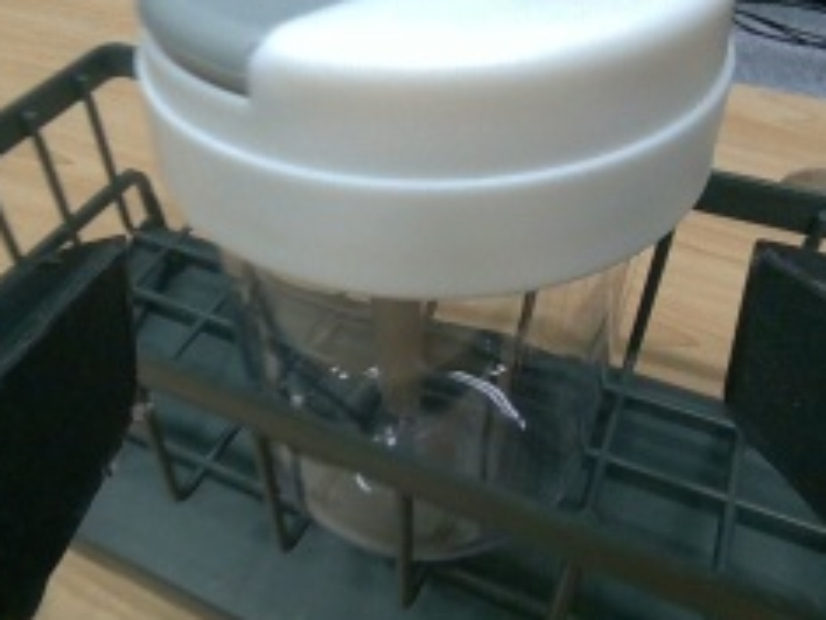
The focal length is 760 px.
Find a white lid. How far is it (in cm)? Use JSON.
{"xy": [435, 57], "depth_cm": 7.6}
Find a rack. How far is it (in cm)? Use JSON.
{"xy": [684, 569], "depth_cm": 9.7}
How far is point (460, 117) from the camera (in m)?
0.08
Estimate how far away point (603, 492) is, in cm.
17.8
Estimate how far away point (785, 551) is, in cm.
16.7
